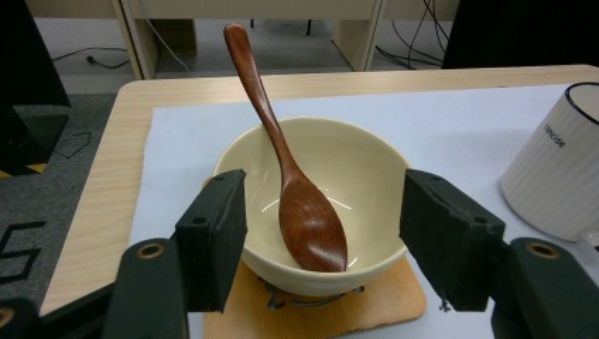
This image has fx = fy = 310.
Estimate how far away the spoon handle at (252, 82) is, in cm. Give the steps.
Actual span ≈ 11.1 cm
Edge pixels: (230, 24), (288, 173)
Span in the image = √((288 − 230)² + (173 − 24)²) = 160 px
Depth = focal length × actual span ÷ span in the image = 310 × 11.1 ÷ 160 = 21.5 cm
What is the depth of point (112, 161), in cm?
29.6
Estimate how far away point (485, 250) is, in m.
0.070
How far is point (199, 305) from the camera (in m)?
0.074
